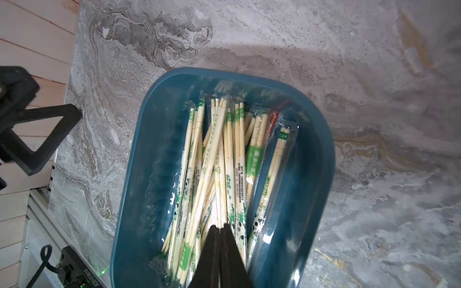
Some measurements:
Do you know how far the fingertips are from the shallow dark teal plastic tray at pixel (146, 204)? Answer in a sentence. Right now, the shallow dark teal plastic tray at pixel (146, 204) is 12.7 centimetres from the gripper tips.
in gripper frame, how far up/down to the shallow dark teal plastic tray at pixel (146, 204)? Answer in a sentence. The up/down offset of the shallow dark teal plastic tray at pixel (146, 204) from the tool axis, in the end effector's frame, is 5.5 centimetres down.
